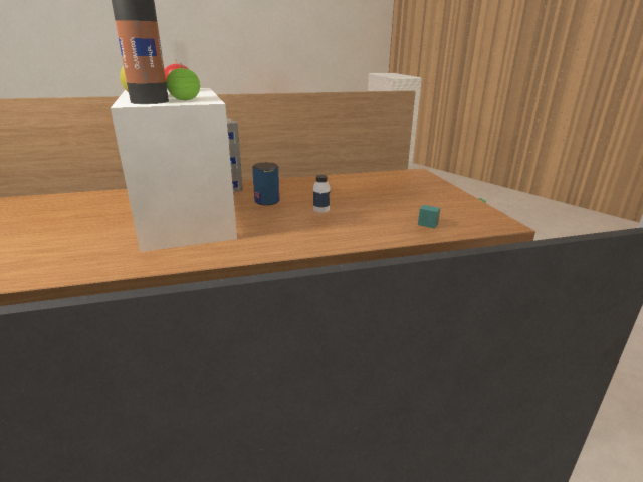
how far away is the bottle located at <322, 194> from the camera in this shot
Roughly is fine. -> 1117 millimeters
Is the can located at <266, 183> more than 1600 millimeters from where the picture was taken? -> Nope
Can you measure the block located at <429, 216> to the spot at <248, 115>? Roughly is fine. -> 778 millimeters
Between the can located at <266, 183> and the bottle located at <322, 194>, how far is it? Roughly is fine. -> 162 millimeters
